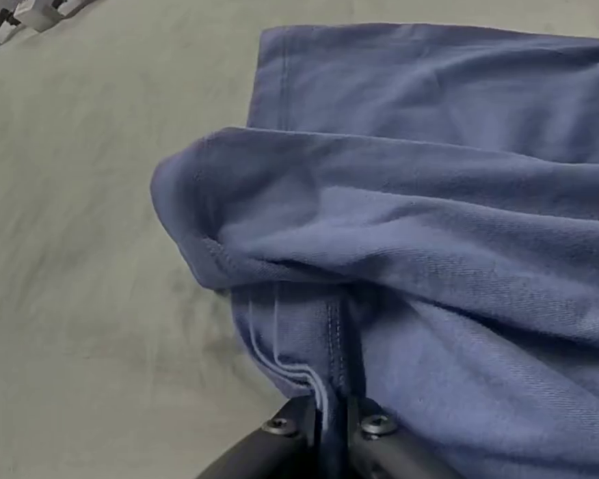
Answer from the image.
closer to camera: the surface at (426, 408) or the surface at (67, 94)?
the surface at (426, 408)

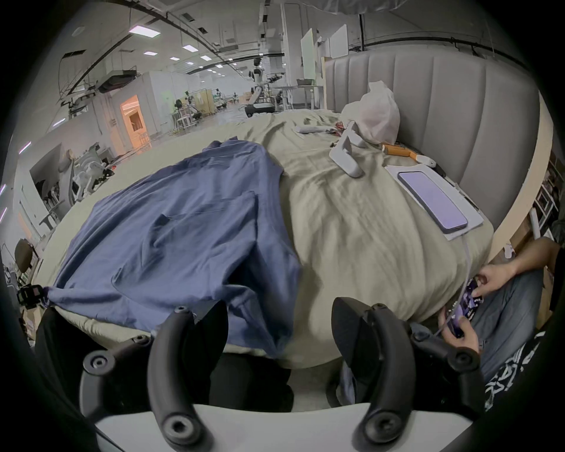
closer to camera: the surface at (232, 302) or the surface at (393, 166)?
the surface at (232, 302)

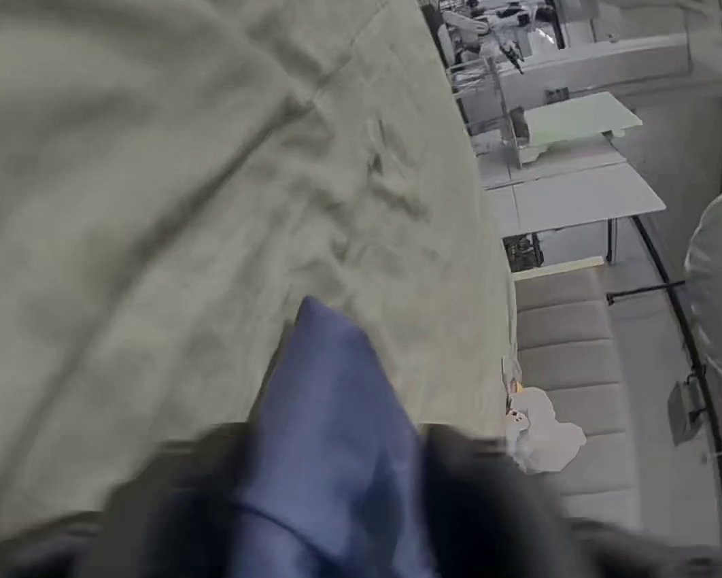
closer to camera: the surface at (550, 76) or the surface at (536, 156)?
the surface at (536, 156)

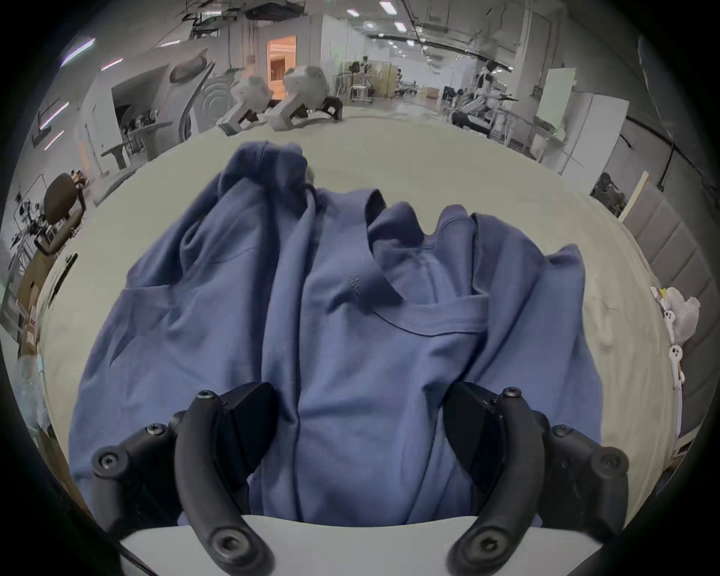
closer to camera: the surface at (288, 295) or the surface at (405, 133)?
the surface at (288, 295)

